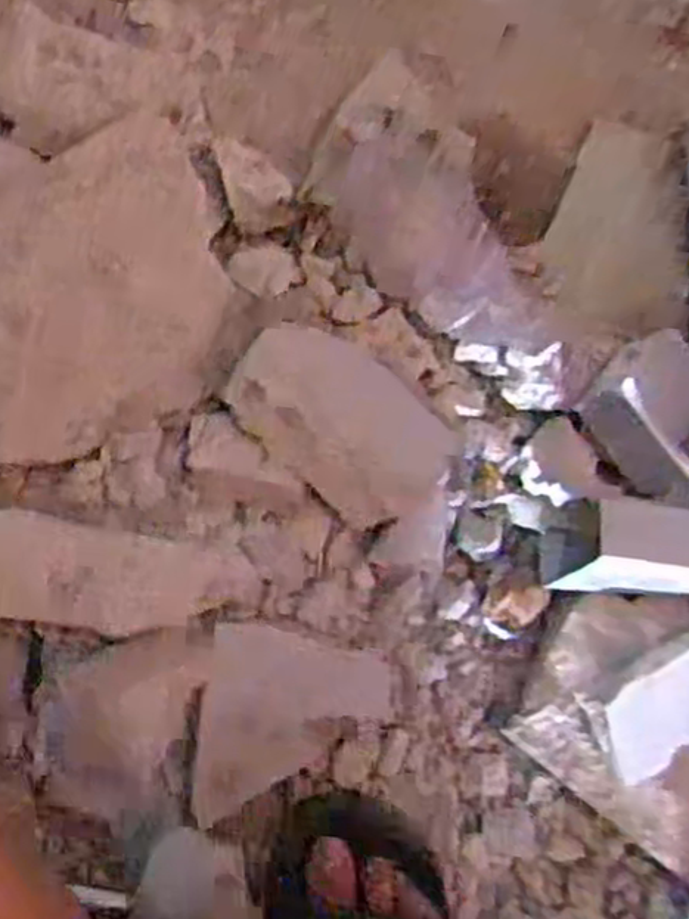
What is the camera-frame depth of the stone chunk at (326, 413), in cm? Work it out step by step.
Edges: (251, 342), (429, 500)
True size across the view ≈ 13.0 cm
Size in pixels = √((429 − 251)² + (500 − 342)²) = 238 px
Focal length ≈ 1050 px
Distance from the camera = focal length × true size / size in pixels = 1050 × 13.0 / 238 = 57.4 cm
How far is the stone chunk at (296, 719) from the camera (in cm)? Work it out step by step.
Edges: (199, 711), (394, 711)
True size across the view ≈ 11.2 cm
Size in pixels = 394 − 199 = 195 px
Distance from the camera = focal length × true size / size in pixels = 1050 × 11.2 / 195 = 60.3 cm
